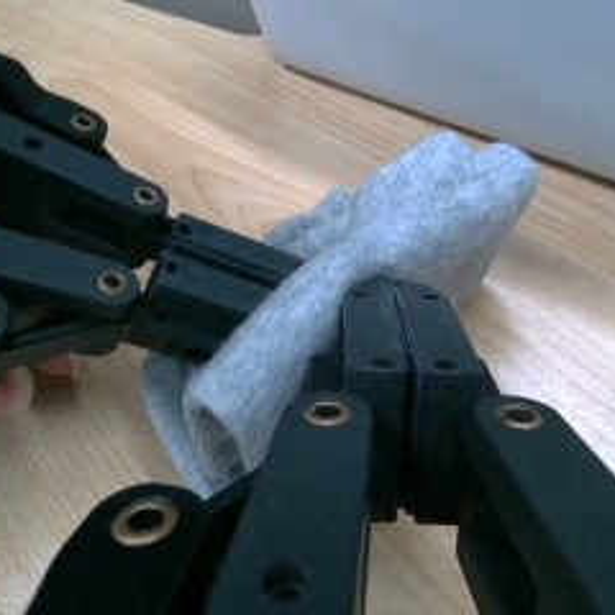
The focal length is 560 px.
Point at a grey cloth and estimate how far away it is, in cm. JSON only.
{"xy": [418, 229], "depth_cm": 9.2}
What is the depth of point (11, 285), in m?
0.094
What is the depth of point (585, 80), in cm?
14.7
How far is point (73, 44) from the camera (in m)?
0.296
